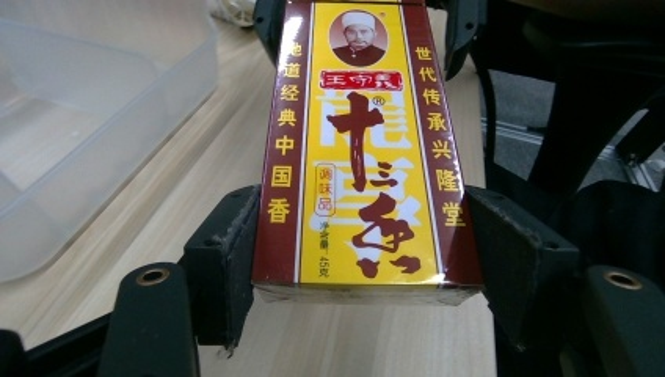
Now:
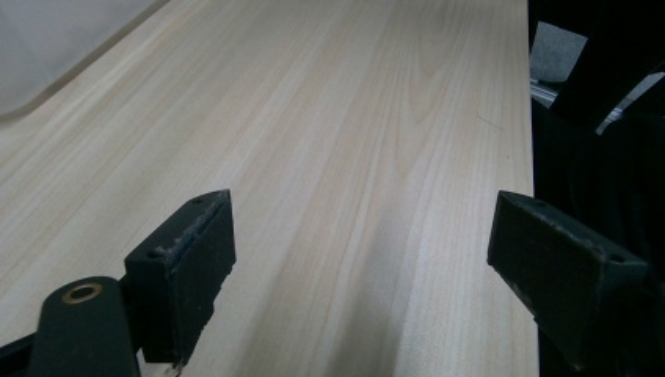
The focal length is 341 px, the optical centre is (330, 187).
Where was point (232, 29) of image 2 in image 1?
[220, 160]
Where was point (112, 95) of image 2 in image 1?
[118, 238]
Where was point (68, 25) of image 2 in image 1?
[83, 191]
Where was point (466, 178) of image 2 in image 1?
hidden
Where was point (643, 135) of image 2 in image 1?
[608, 201]
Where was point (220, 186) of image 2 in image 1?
hidden
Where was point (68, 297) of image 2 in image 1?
on the gripper
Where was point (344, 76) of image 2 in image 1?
hidden
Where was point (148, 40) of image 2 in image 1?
[149, 181]
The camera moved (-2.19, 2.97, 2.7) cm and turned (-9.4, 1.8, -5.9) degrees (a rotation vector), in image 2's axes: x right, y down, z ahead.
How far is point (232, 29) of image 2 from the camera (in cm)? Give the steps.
In image 1: (220, 160)
Lens distortion: small
Without the rotation = (220, 160) rotated by (9.4, -1.8, 5.9) degrees = (211, 90)
Parallax in y = 90 - 29 = 61 px
Pixels from centre = 90 - 187 = -97 px
Depth = (focal length * move down - pixels from centre * move ahead) / parallax = (341 * 2.97 - (-97) * 2.7) / 61 = (1012.77 - (-261.9)) / 61 = 1274.67 / 61 = 20.9 cm
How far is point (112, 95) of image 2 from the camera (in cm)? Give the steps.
In image 1: (118, 238)
Lens distortion: small
Without the rotation = (118, 238) rotated by (9.4, -1.8, 5.9) degrees = (103, 159)
Parallax in y = 159 - 95 = 64 px
Pixels from centre = 159 - 187 = -28 px
Depth = (focal length * move down - pixels from centre * move ahead) / parallax = (341 * 2.97 - (-28) * 2.7) / 64 = (1012.77 - (-75.6)) / 64 = 1088.37 / 64 = 17.0 cm
